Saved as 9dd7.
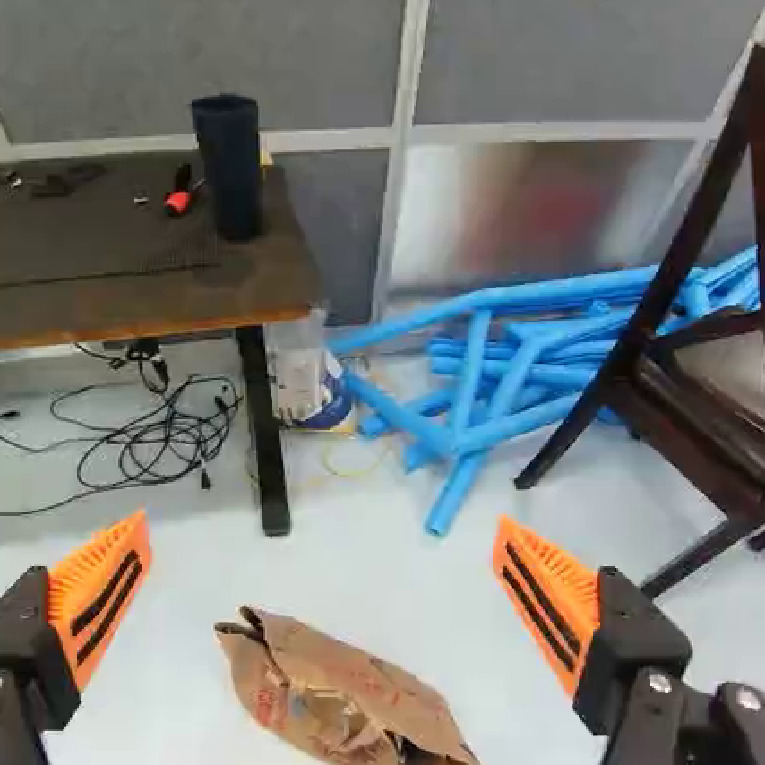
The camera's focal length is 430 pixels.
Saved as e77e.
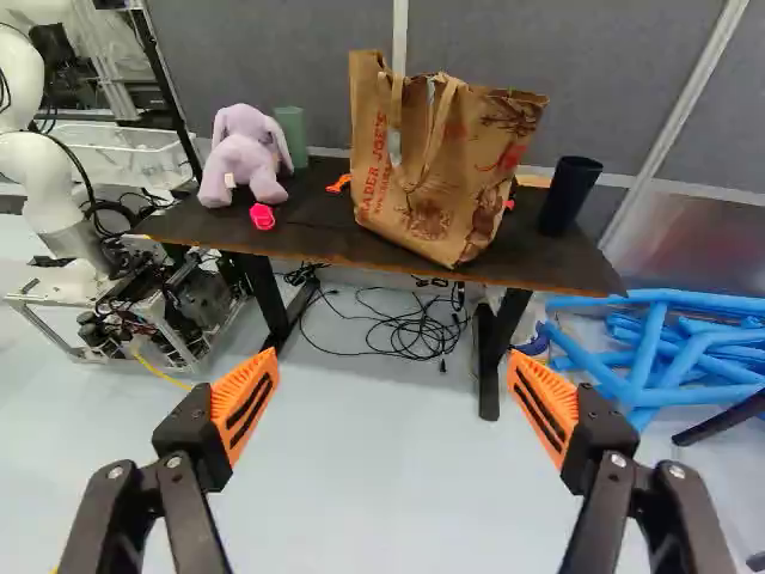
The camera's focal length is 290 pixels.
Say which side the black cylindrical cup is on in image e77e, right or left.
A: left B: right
B: right
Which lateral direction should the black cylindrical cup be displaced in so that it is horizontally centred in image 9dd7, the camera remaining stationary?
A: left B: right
B: right
